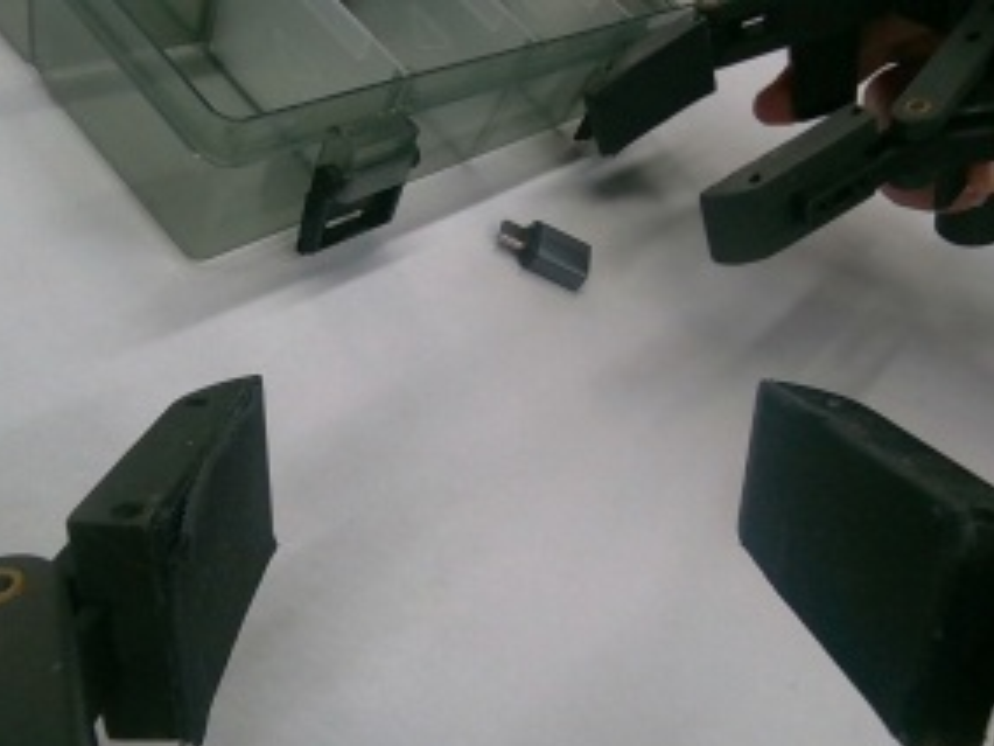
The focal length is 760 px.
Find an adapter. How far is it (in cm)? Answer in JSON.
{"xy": [547, 250], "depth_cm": 21.0}
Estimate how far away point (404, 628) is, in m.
0.147
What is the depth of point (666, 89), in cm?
22.5
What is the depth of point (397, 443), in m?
0.168
